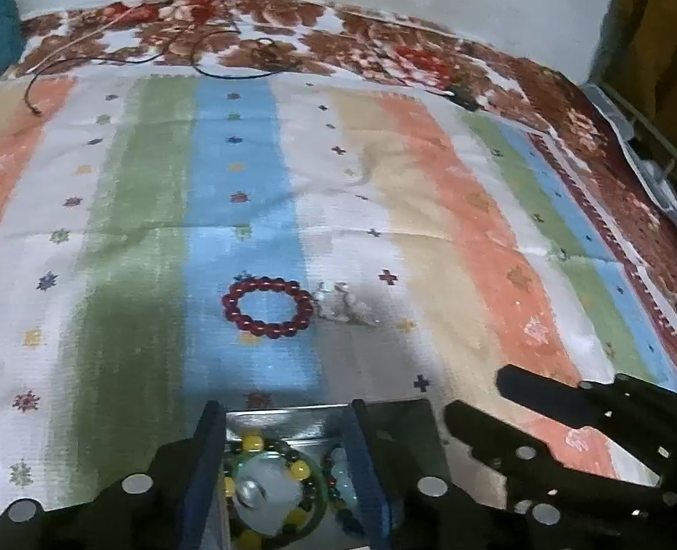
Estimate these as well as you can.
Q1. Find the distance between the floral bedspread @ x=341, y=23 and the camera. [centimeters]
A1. Approximately 81.0 centimeters.

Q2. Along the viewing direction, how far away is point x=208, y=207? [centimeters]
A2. Approximately 40.2 centimeters.

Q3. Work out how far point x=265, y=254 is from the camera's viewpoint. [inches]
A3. Approximately 14.9 inches.

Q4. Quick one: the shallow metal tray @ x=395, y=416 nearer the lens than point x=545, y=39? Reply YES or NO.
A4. YES.

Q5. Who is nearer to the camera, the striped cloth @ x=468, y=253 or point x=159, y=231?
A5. Point x=159, y=231.

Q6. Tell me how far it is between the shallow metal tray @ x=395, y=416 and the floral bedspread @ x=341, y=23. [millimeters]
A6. Approximately 894 millimeters.

